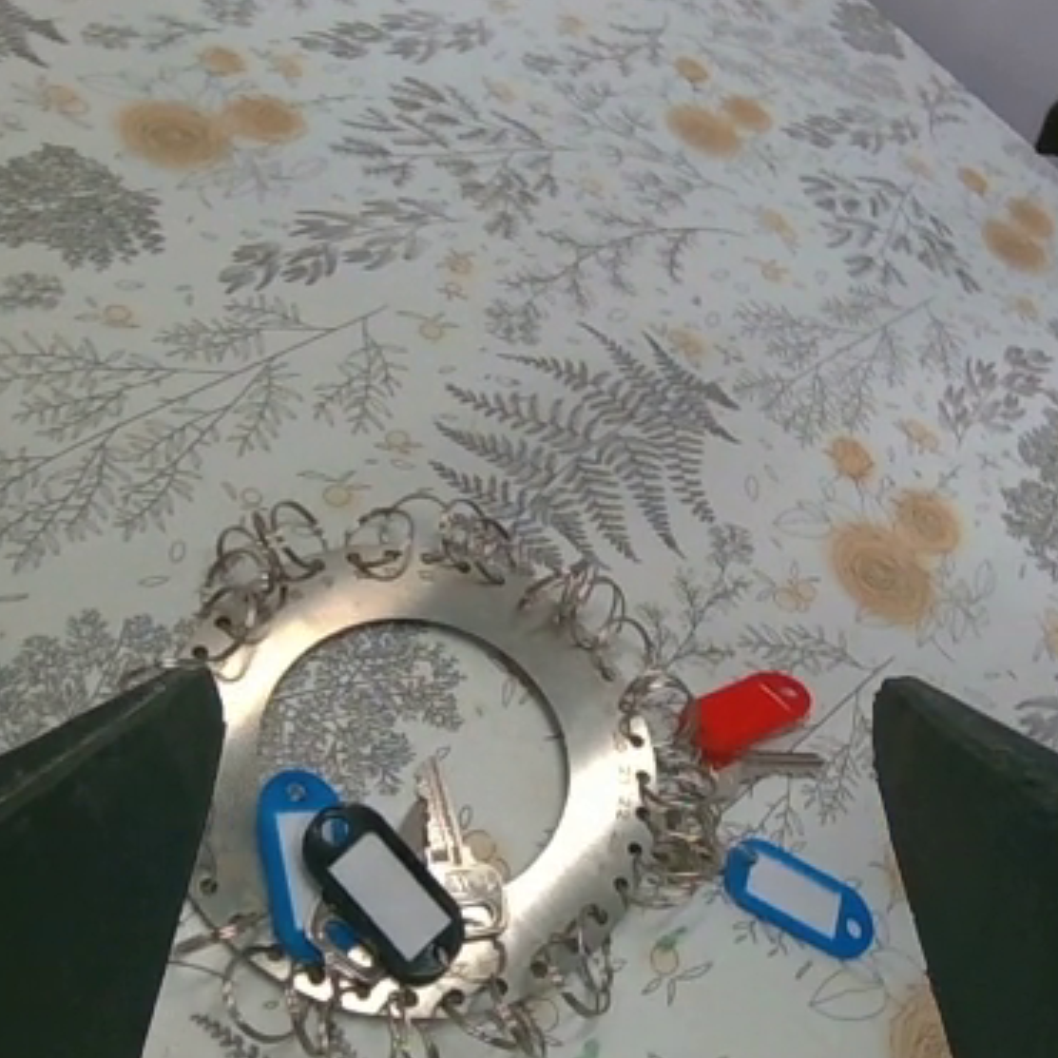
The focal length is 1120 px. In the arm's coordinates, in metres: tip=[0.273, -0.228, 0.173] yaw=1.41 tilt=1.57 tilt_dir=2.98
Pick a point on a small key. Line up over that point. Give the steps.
Small key: pixel (471, 882)
Spot straight below the gripper: (327, 1031)
Offset right in the image ~ 0.033 m
Offset up in the image ~ 0.041 m
Image right, in the arm's axes = (cos(yaw), sin(yaw)) = (cos(1.41), sin(1.41)) = (0.160, 0.987)
Image up, in the arm's axes = (-sin(yaw), cos(yaw)) = (-0.987, 0.160)
Move = offset right * image right + offset up * image up = 0.033 * (0.160, 0.987) + 0.041 * (-0.987, 0.160) = (-0.035, 0.039) m
New position = tip + move = (0.273, -0.228) + (-0.035, 0.039) = (0.238, -0.189) m
Length of the move = sqrt((-0.035)**2 + 0.039**2) = 0.052 m
Already lined up (within 0.02 m)? 0.052 >= 0.02, so no
